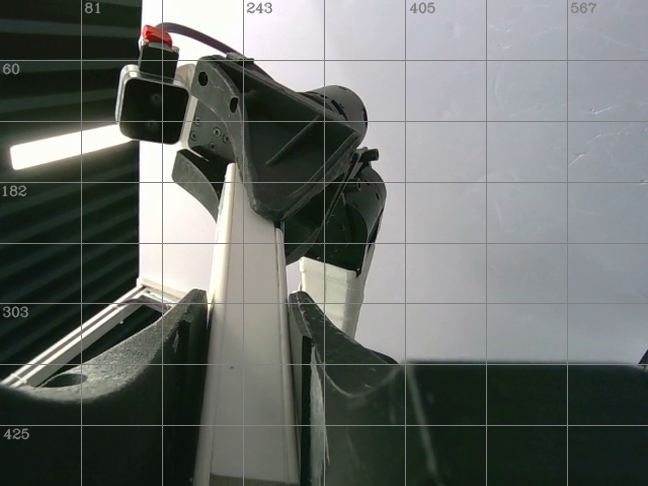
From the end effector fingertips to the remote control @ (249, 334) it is 0.8 inches.
